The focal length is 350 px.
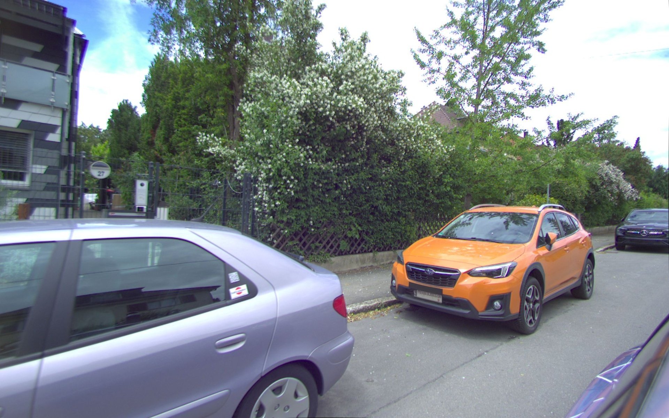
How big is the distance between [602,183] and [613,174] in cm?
95

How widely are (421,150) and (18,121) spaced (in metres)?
11.0

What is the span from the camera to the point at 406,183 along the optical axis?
8022 millimetres

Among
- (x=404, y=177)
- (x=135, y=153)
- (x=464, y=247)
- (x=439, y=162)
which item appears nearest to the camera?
(x=464, y=247)

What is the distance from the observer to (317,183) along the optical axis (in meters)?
6.58

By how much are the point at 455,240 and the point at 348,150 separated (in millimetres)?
2883

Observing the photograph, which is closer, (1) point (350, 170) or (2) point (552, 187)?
(1) point (350, 170)

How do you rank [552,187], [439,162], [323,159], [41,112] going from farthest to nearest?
[552,187], [41,112], [439,162], [323,159]

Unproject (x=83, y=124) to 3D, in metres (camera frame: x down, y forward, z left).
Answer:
(-7.59, 33.67, 23.98)

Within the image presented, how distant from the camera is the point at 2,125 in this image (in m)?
9.50

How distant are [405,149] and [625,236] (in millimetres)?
11478

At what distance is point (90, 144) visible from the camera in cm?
3259

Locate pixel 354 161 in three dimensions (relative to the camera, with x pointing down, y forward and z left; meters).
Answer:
(-0.86, 7.12, -0.51)

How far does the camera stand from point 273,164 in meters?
6.14

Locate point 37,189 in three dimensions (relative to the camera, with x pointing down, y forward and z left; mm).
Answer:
(-430, 9926, 8394)

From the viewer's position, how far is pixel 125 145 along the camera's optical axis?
18543 millimetres

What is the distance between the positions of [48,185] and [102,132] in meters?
28.6

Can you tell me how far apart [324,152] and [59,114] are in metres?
8.99

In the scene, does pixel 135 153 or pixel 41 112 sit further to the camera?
pixel 135 153

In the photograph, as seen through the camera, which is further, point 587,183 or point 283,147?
point 587,183

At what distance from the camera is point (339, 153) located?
6.81 metres

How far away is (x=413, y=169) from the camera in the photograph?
8.20 m

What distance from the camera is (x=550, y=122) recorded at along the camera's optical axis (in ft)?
40.3
